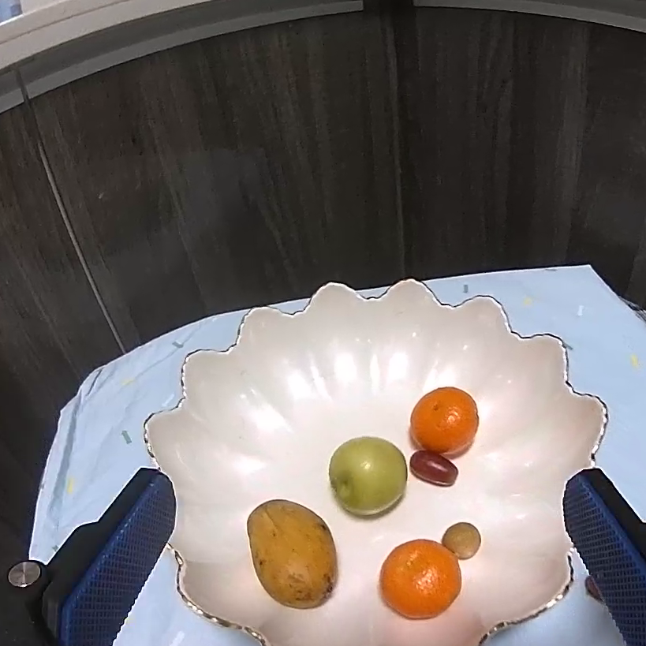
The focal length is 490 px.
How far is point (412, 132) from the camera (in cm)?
61.1
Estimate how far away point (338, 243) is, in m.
0.653
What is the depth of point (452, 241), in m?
0.667
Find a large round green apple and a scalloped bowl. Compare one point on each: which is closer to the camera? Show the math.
Large round green apple: pixel (367, 467), depth ≈ 27.9 cm
Scalloped bowl: pixel (263, 413), depth ≈ 35.0 cm
Depths: 27.9 < 35.0
Closer to the camera: large round green apple
